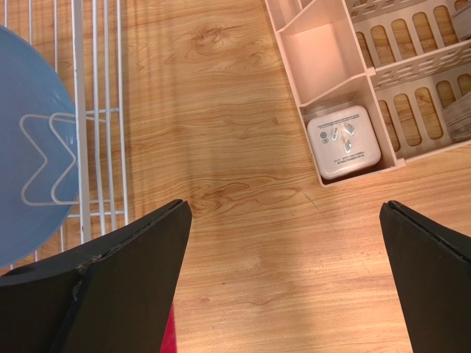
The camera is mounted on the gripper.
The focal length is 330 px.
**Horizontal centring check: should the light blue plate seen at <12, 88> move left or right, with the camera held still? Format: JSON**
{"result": "right"}

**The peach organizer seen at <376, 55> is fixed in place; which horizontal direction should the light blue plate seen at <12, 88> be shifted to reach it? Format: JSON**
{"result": "right"}

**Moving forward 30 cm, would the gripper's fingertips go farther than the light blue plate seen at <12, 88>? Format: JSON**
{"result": true}

